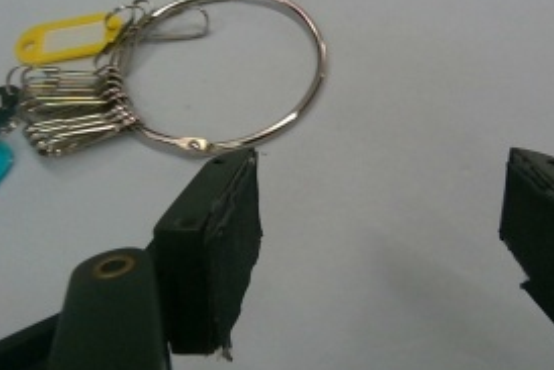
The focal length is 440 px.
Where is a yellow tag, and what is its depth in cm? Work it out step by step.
Location: (73, 37)
Edges: (15, 48), (118, 30)
Apparent size = sqrt((118 - 15)^2 + (48 - 30)^2) = 105 px
Physical size: about 4.8 cm
Depth = focal length * physical size / apparent size = 440 * 4.8 / 105 = 20.1 cm
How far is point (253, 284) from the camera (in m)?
0.14
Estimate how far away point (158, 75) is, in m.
0.18
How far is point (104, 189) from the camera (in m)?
0.16
